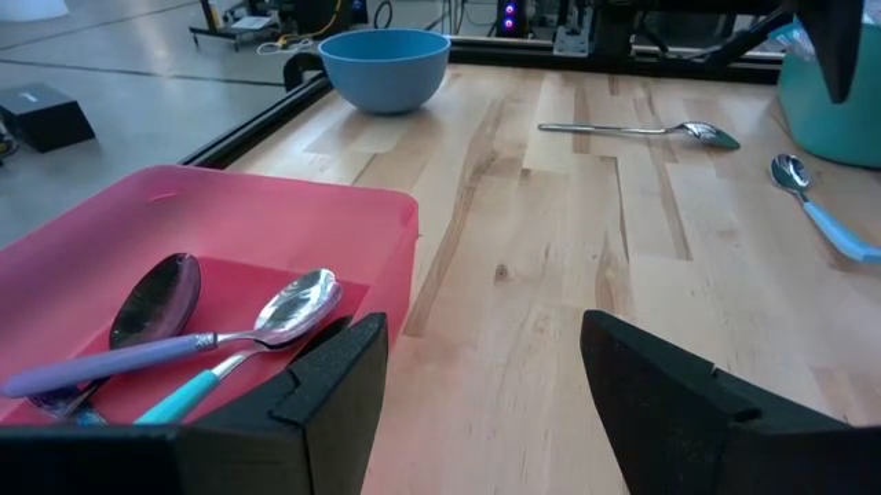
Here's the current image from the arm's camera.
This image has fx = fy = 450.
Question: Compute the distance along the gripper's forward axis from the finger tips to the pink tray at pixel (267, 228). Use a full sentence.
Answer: In the gripper's forward direction, the gap from the tips to the pink tray at pixel (267, 228) measures 177 mm.

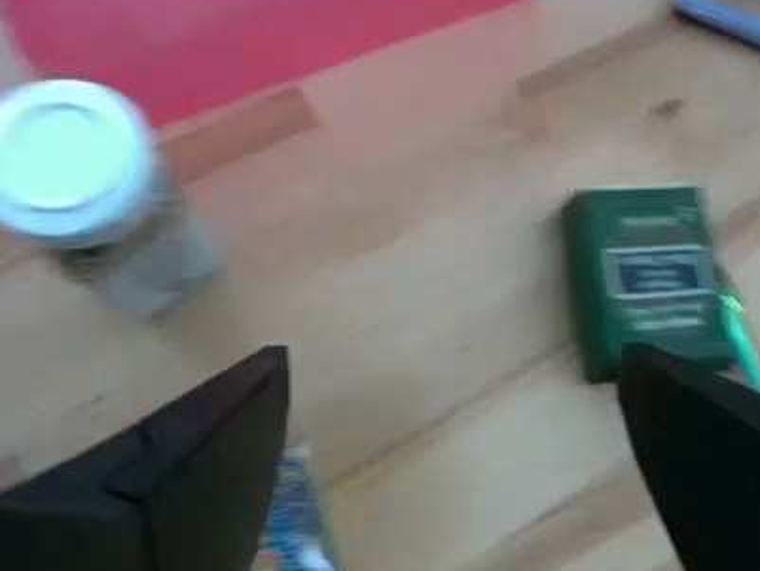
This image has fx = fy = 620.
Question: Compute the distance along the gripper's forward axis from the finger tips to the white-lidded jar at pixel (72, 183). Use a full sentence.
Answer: In the gripper's forward direction, the gap from the tips to the white-lidded jar at pixel (72, 183) measures 56 mm.

